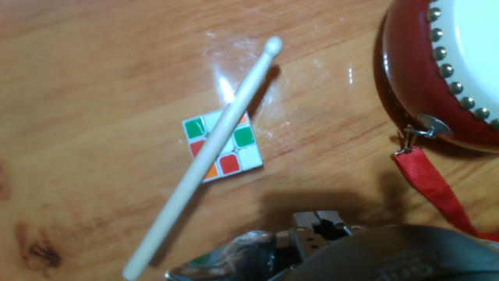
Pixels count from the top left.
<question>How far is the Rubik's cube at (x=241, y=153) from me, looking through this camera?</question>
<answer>The distance between the lens and the Rubik's cube at (x=241, y=153) is 29.2 cm.</answer>
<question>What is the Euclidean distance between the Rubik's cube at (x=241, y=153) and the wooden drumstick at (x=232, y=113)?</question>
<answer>Straight-line distance, the Rubik's cube at (x=241, y=153) to the wooden drumstick at (x=232, y=113): 3.5 cm.</answer>
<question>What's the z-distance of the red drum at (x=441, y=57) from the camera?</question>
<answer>Looking through the camera, the red drum at (x=441, y=57) is about 24.2 cm away.</answer>
